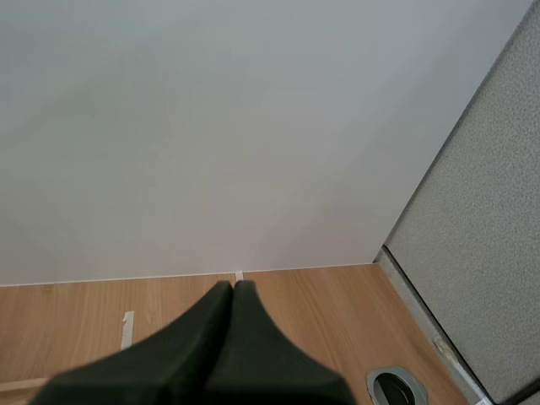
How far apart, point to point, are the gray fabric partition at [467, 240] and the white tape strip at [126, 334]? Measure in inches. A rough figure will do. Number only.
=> 18
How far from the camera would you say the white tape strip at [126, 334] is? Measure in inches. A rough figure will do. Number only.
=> 17
